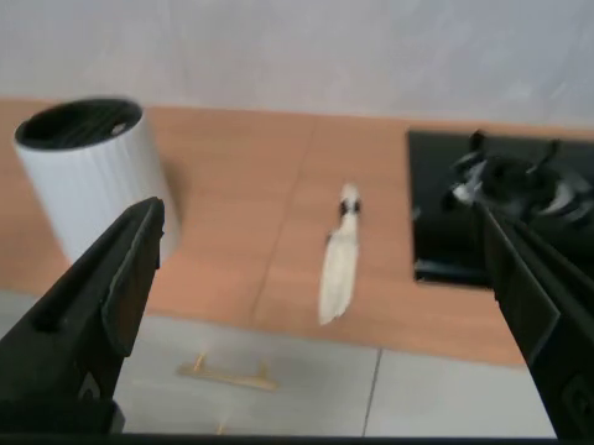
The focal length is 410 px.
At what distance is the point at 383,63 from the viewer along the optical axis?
0.849 meters

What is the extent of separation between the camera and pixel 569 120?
2.836ft

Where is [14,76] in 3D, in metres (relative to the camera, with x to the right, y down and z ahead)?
(-0.738, -0.383, 1.026)

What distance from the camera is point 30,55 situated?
3.206ft

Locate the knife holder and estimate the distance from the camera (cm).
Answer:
(93, 173), 42.1 cm

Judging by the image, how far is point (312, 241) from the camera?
593 millimetres

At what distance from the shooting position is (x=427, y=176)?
715mm

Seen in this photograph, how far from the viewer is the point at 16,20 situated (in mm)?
923

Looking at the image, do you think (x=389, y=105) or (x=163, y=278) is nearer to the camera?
(x=163, y=278)

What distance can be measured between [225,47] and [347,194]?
476 mm

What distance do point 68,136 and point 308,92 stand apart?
58.0cm

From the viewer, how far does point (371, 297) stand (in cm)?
51.1

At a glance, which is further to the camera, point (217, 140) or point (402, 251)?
point (217, 140)

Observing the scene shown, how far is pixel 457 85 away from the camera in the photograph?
0.855 m

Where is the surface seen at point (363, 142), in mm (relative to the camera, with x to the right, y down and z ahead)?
(134, -162, 823)

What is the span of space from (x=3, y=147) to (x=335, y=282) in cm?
78.6

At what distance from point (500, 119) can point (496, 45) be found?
0.163m
